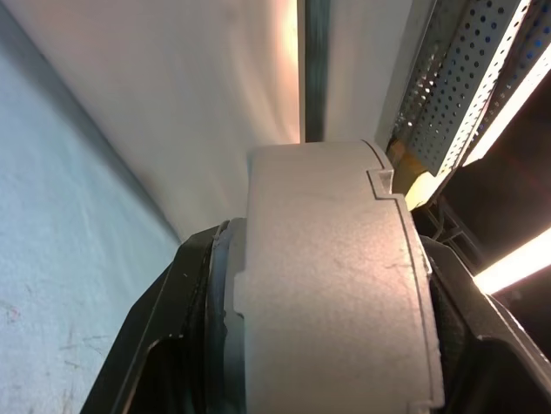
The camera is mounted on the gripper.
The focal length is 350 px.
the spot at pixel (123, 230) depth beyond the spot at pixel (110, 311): 6.9in
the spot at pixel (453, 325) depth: 2.4in
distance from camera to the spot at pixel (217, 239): 3.2in
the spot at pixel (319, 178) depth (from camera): 3.0in
